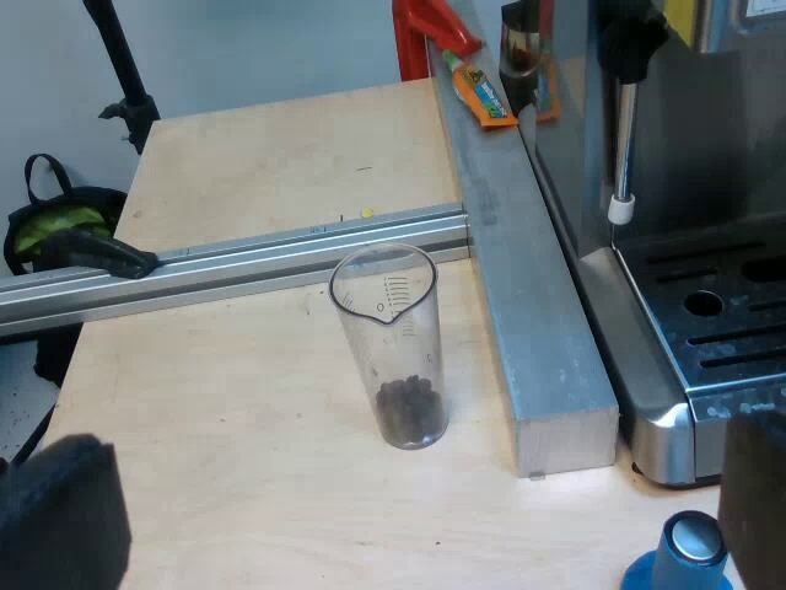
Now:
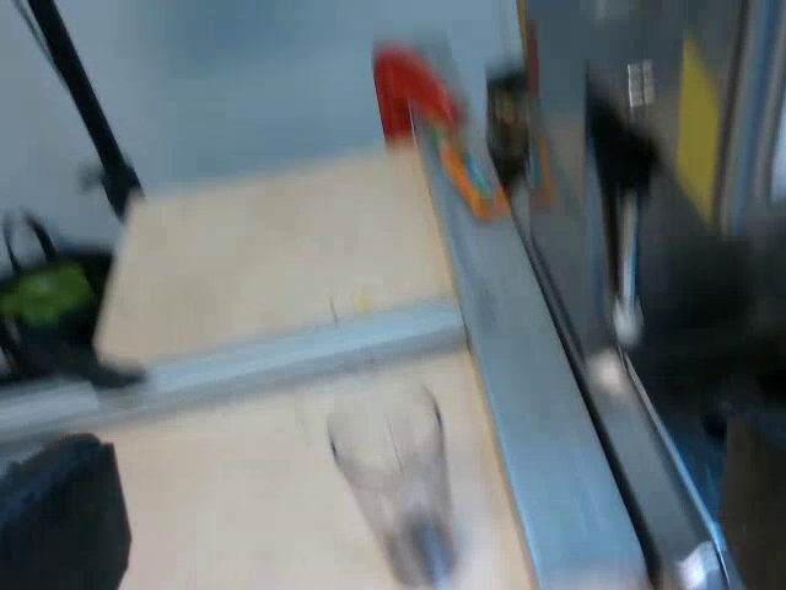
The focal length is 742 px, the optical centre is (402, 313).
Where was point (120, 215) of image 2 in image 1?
[141, 147]
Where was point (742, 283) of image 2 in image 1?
[732, 180]
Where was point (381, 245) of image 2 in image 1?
[391, 163]
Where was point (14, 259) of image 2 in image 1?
[29, 197]
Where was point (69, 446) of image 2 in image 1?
on the gripper
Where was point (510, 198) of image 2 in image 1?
[517, 116]
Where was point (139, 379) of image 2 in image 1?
[152, 267]
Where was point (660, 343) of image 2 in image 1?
[651, 239]
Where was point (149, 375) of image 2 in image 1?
[162, 262]
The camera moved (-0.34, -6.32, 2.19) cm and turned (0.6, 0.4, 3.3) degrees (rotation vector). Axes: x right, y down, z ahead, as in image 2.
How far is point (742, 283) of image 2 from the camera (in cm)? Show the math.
In image 1: (732, 180)
Lens distortion: small
Corrected for the turn = (732, 180) rotated by (-0.6, -0.4, -3.3) degrees = (717, 170)
Parallax in y = 170 - 283 = -113 px
Pixels from centre = 170 - 313 = -143 px
Depth = (focal length * move down - pixels from centre * move ahead) / parallax = (742 * (-6.32) - (-143) * 2.19) / (-113) = (-4689.44 - (-313.17)) / (-113) = -4376.27 / (-113) = 38.7 cm
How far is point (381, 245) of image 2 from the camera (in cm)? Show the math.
In image 1: (391, 163)
Lens distortion: small
Corrected for the turn = (391, 163) rotated by (-0.6, -0.4, -3.3) degrees = (377, 172)
Parallax in y = 172 - 245 = -73 px
Pixels from centre = 172 - 313 = -141 px
Depth = (focal length * move down - pixels from centre * move ahead) / parallax = (742 * (-6.32) - (-141) * 2.19) / (-73) = (-4689.44 - (-308.79)) / (-73) = -4380.65 / (-73) = 60.0 cm
